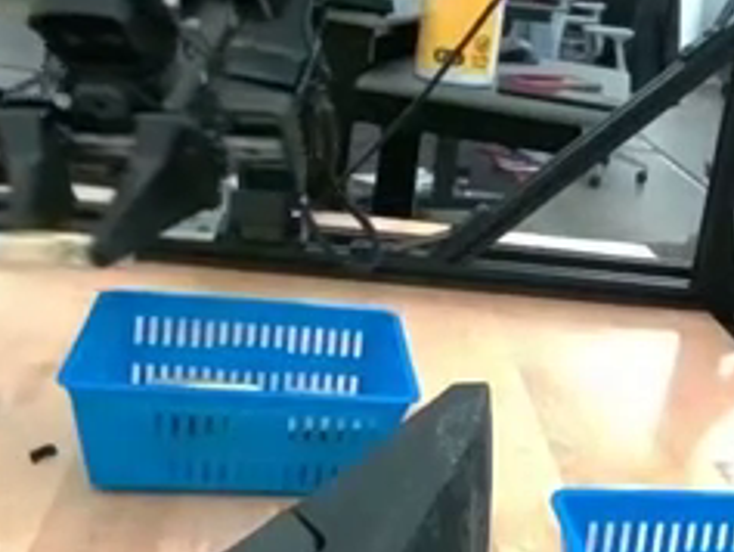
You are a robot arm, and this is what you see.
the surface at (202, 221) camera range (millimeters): 775
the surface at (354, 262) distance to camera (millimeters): 765
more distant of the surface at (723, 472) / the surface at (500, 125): surface at (500, 125)
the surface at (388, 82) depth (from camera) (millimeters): 1320
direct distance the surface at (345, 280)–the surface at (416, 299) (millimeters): 58
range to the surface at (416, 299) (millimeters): 742
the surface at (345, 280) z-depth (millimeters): 764
